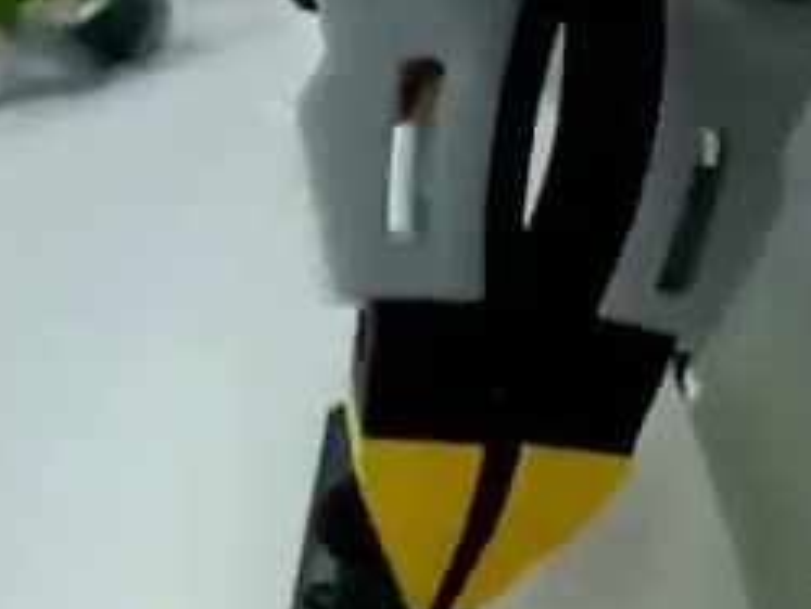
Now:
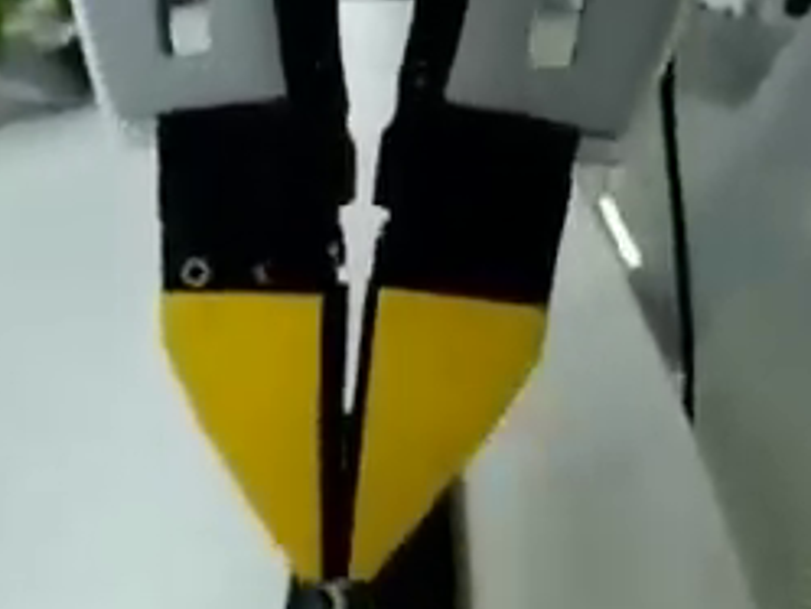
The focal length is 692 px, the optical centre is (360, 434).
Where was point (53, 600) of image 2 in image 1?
[58, 589]
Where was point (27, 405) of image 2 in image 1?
[36, 389]
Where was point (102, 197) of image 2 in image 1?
[116, 178]
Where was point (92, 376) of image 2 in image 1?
[102, 361]
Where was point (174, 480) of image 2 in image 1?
[182, 471]
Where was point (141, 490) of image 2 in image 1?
[149, 480]
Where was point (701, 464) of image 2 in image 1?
[710, 475]
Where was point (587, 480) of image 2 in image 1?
hidden
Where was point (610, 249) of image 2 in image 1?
hidden
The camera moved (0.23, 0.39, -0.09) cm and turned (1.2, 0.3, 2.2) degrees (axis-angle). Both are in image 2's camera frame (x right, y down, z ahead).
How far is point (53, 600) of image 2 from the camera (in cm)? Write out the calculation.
Match in image 1: (58, 589)
Lens distortion: too large to triangulate
Depth ~ 17.5 cm
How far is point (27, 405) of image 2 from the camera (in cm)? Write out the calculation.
Match in image 1: (36, 389)
Lens distortion: too large to triangulate
Depth ~ 23.8 cm
